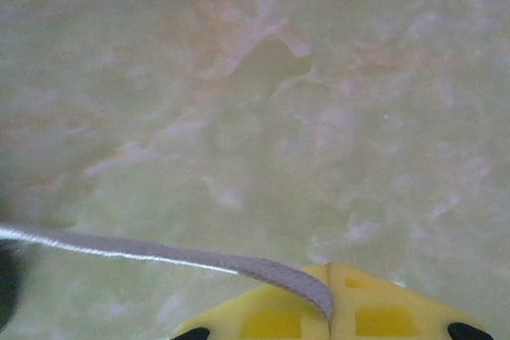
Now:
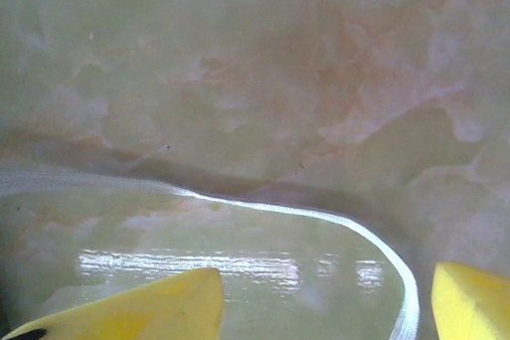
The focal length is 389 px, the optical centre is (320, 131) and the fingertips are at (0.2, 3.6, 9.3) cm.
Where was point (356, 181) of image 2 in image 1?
[235, 103]
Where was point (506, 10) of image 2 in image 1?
out of view
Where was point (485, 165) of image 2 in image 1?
[321, 69]
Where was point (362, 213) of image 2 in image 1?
[246, 126]
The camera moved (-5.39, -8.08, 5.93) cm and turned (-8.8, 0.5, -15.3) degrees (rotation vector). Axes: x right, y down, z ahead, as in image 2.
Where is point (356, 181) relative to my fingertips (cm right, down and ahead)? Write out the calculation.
Match in image 1: (235, 103)
Lens distortion: small
Without the rotation = (235, 103) rotated by (8.8, -0.5, 15.3) degrees = (248, 20)
Shift in y = 20 - 181 = -161 px
Pixels from centre = 20 - 131 = -111 px
Depth = (focal length · move down - pixels from centre · move ahead) / shift = (389 · (-8.08) - (-111) · 5.93) / (-161) = (-3143.12 - (-658.23)) / (-161) = -2484.89 / (-161) = 15.4 cm
Right of the camera = (x - centre x) · depth / focal length = (356 - 320) · 15.4 / 389 = 1.4 cm
Down from the camera = (y - centre y) · depth / focal length = (181 - 131) · 15.4 / 389 = 2.0 cm
From the fingertips = (right, down, depth) - fingertips = (1.4, 2.0, 15.4) - (0.2, 3.6, 9.3) = (1.2, -1.6, 6.1) cm
If I closed now, would that point be between the fingertips? no
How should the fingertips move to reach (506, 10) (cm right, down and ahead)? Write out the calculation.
Match in image 1: out of view, so can't triangulate
Depth by eye ≈ 14.3 cm
Right of the camera = (x - centre x) · depth / focal length = (506 - 320) · 14.3 / 389 = 6.8 cm
Down from the camera = (y - centre y) · depth / focal length = (10 - 131) · 14.3 / 389 = -4.4 cm
From the fingertips = (right, down, depth) - fingertips = (6.8, -4.4, 14.3) - (0.2, 3.6, 9.3) = (6.6, -8.0, 5.0) cm
If I closed now, would that point be between the fingertips? no
